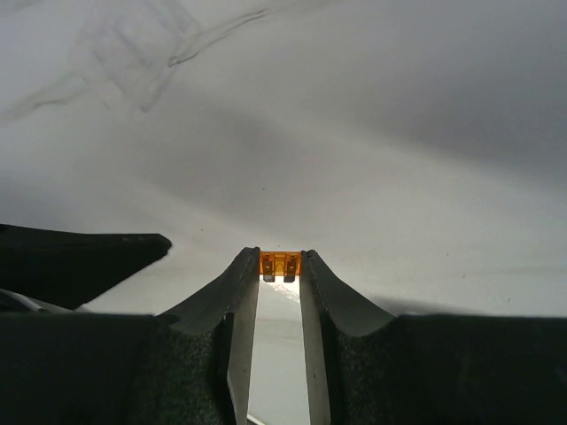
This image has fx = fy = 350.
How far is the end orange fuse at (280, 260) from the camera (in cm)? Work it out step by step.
Physical size ≈ 1.0 cm
Opposite edges: (280, 251), (280, 275)
Apparent size = 275 - 251 = 24 px
Depth = focal length · physical size / apparent size = 350 · 1.0 / 24 = 14.6 cm
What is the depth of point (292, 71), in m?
0.249
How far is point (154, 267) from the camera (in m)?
0.329
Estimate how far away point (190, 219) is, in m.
0.304
